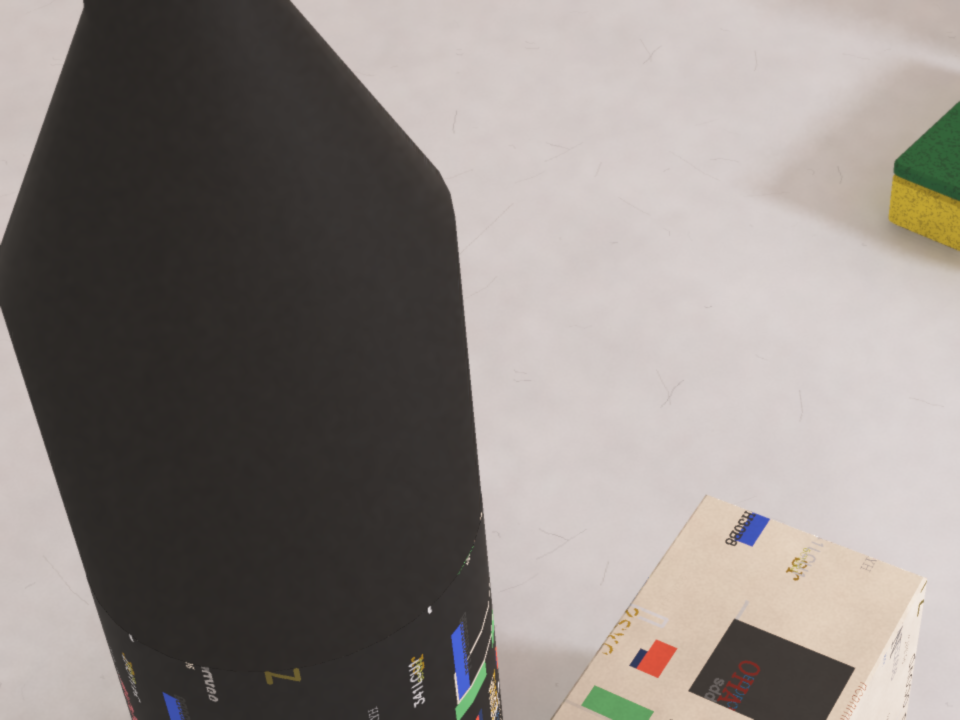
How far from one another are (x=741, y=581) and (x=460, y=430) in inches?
5.58

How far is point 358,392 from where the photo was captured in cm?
33.1

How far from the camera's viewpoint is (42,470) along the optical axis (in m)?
0.638

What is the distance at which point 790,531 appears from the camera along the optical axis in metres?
0.493

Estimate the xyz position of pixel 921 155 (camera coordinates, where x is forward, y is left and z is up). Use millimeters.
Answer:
(689, -166, 77)

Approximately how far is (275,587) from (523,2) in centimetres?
53.3

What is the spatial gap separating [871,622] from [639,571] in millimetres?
128

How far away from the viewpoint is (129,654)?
38.8 centimetres

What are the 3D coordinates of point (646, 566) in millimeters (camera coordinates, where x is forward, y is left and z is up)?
(588, -53, -66)

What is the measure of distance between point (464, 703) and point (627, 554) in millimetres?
187

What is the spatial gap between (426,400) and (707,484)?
0.280 meters

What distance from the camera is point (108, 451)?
0.336 metres

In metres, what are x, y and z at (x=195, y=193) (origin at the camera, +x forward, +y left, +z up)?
(0.310, 0.048, 0.028)

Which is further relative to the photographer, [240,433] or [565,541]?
[565,541]

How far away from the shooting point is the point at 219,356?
1.041 feet

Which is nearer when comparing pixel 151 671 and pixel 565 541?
pixel 151 671

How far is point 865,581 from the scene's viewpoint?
0.479m

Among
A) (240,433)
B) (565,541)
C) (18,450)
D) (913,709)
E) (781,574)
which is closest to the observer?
(240,433)

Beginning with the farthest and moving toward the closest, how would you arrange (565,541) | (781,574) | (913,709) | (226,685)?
(565,541) → (913,709) → (781,574) → (226,685)

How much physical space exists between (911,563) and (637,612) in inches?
5.61

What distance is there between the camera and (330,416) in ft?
1.083

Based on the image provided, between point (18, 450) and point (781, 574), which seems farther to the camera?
point (18, 450)

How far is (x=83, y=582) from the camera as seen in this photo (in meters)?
0.599
